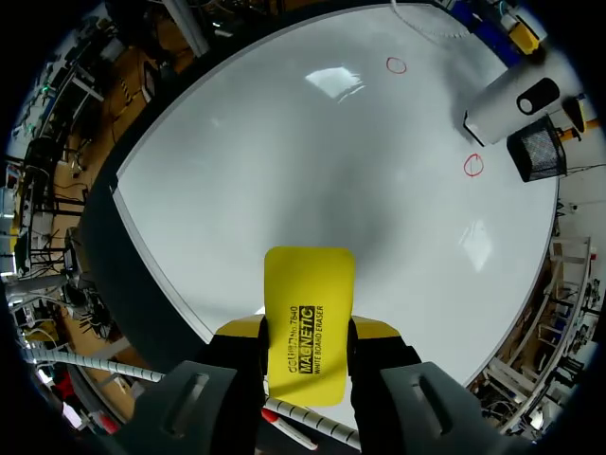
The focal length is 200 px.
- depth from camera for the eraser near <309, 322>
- roughly 9.1 cm
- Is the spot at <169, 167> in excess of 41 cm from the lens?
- no
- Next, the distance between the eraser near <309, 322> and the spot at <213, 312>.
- roughly 12.5 cm
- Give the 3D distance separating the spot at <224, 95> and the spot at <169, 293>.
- roughly 22.6 cm
